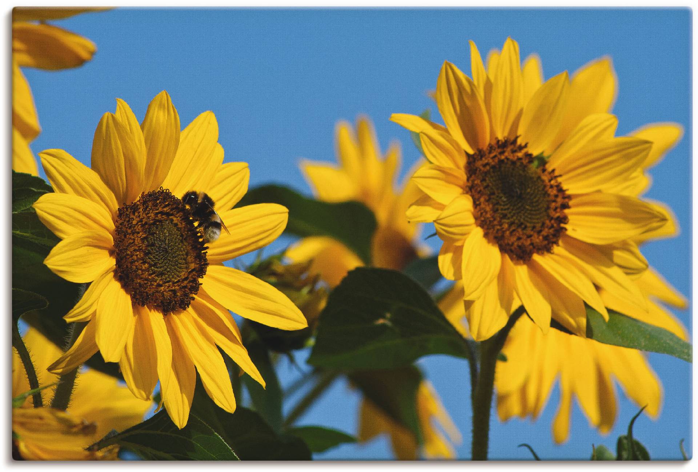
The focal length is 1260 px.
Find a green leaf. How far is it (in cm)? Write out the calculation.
Pixel: (208, 436)
Edge pixels: (91, 446), (306, 446)
Size in pixels = 306 - 91 = 215 px
Physical size ≈ 7.3 cm
Depth = focal length * physical size / size in pixels = 1260 * 7.3 / 215 = 42.8 cm
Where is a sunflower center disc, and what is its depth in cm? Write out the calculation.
Pixel: (158, 251)
Edge pixels: (148, 193), (169, 311)
Size in pixels = sqrt((169 - 148)^2 + (311 - 193)^2) = 120 px
Physical size ≈ 4.0 cm
Depth = focal length * physical size / size in pixels = 1260 * 4.0 / 120 = 42.0 cm
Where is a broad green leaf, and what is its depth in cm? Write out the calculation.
Pixel: (382, 323)
Edge pixels: (319, 323), (450, 323)
Size in pixels = 450 - 319 = 131 px
Physical size ≈ 5.0 cm
Depth = focal length * physical size / size in pixels = 1260 * 5.0 / 131 = 48.1 cm
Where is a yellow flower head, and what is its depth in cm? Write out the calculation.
Pixel: (160, 253)
Edge pixels: (118, 100), (185, 424)
Size in pixels = sqrt((185 - 118)^2 + (424 - 100)^2) = 331 px
Physical size ≈ 10.9 cm
Depth = focal length * physical size / size in pixels = 1260 * 10.9 / 331 = 41.5 cm
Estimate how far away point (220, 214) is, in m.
0.437
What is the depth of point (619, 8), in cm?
54.6
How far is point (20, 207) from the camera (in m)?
0.425
